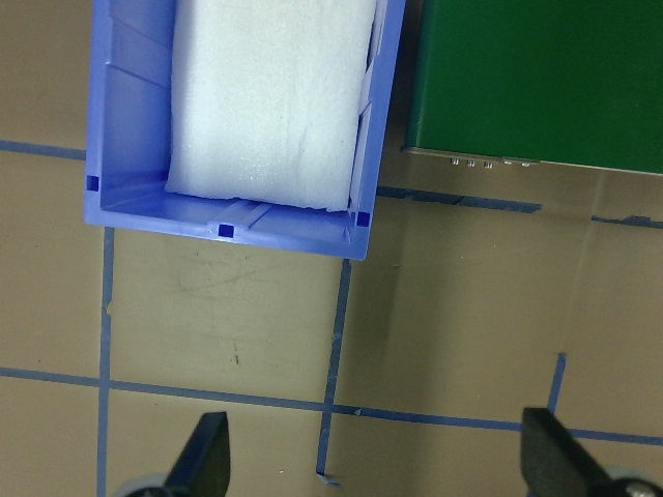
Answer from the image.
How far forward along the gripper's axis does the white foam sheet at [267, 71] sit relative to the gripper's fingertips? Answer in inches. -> 10.9 inches.
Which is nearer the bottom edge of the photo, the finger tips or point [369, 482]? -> Point [369, 482].
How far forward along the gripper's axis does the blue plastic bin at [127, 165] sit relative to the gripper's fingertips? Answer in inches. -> 8.5 inches.
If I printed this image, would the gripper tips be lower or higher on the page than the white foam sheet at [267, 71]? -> Lower.
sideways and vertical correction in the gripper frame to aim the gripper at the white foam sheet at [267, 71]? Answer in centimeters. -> Left: 7.0 centimeters; up: 18.5 centimeters.
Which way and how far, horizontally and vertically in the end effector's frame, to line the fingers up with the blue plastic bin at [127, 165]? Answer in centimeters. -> Left: 17.0 centimeters; up: 10.0 centimeters.
